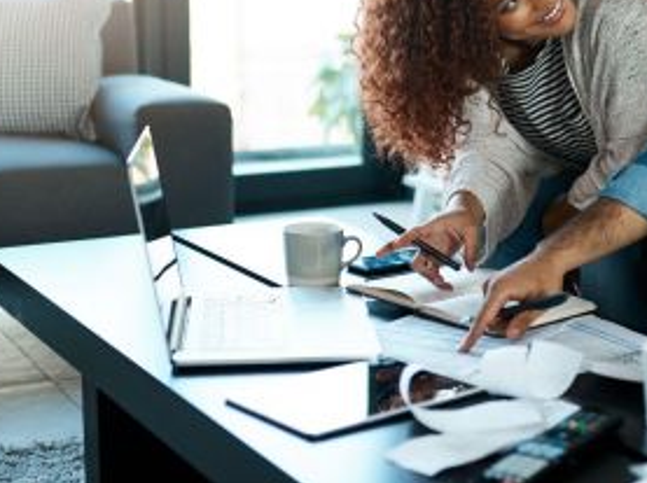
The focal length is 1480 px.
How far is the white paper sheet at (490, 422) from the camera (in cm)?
134.0
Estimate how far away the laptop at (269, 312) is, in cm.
173.6
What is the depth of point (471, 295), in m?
1.79
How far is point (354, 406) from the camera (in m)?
1.43
